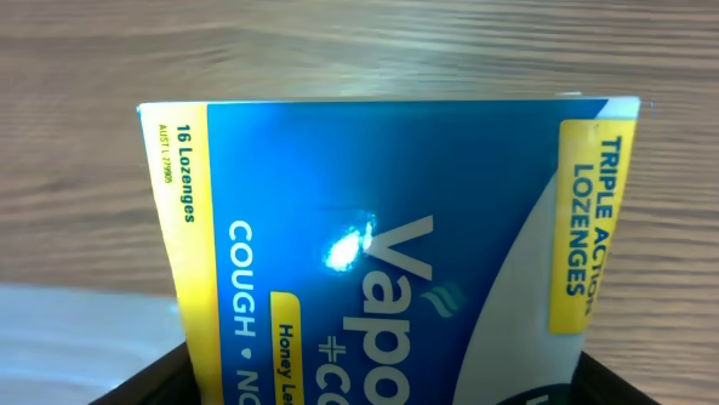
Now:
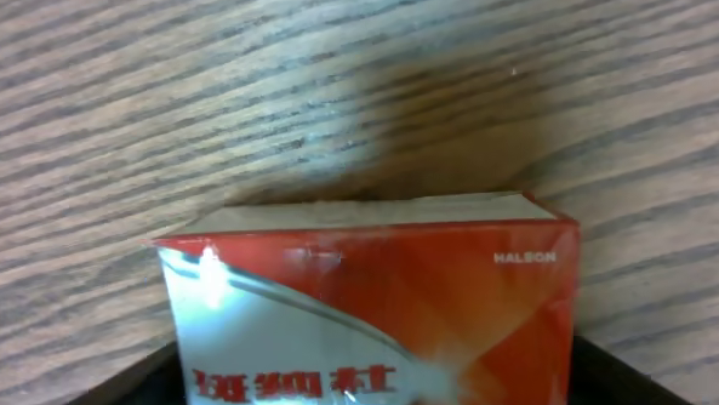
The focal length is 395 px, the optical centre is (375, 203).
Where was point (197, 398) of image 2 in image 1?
moved
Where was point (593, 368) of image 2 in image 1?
on the gripper
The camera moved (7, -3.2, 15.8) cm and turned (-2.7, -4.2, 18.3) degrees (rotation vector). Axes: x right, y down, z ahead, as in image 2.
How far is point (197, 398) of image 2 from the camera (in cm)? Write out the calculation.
Match in image 1: it moved, so can't triangulate
Depth ≈ 6.9 cm
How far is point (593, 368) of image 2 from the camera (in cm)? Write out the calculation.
Match in image 1: it moves with the camera, so can't triangulate
Depth ≈ 7.2 cm
